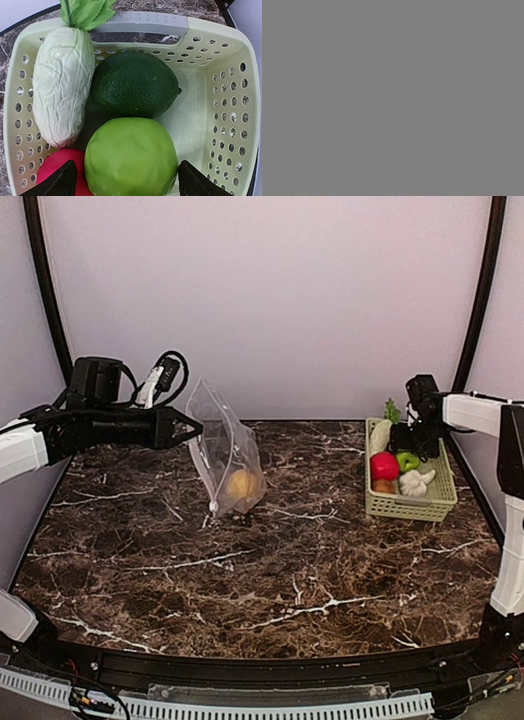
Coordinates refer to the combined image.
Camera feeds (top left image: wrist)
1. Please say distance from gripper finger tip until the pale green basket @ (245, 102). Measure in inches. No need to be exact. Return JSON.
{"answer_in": 4}
